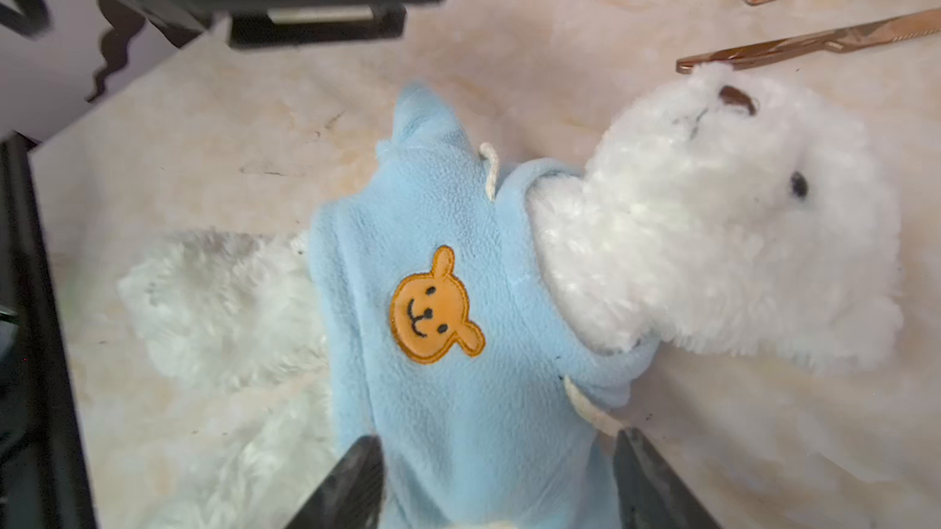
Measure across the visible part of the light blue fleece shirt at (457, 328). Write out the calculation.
Real size ≈ 11.9 cm
Endpoints: (321, 304), (649, 363)
Size in the image = √((649 - 321)² + (363 - 304)²) = 333 px
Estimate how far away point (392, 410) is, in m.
0.13
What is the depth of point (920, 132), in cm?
23.7
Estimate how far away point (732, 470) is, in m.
0.18
